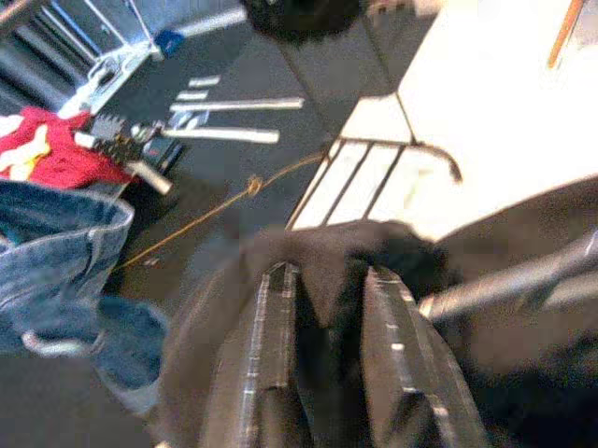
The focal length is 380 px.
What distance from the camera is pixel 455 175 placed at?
3.410 ft

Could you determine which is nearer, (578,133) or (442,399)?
(442,399)

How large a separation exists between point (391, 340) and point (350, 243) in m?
0.031

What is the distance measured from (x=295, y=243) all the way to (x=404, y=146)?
100.0 centimetres

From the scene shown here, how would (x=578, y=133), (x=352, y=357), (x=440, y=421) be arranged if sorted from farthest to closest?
1. (x=578, y=133)
2. (x=352, y=357)
3. (x=440, y=421)

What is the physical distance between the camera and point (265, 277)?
90 mm

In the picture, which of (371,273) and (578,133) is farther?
(578,133)

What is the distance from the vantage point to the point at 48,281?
355 mm

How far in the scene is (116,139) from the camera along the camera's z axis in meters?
1.234

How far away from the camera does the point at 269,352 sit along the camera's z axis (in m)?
0.065

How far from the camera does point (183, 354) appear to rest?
0.113 meters

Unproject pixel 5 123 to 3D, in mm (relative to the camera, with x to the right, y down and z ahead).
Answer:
(-1146, -381, 1447)

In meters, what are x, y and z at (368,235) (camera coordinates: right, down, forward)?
(0.017, 0.003, 0.098)

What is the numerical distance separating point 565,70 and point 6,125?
76.80 inches

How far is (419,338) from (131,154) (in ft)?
4.406

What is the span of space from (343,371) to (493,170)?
108.6 centimetres

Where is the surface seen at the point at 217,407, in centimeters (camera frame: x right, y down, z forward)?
(-1.4, 3.1, 6.3)

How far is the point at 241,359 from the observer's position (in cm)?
6.7

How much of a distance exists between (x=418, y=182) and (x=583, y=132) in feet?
1.421

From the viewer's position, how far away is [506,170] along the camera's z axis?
3.322 ft

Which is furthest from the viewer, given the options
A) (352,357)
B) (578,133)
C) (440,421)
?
(578,133)

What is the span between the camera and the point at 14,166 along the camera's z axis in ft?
4.246
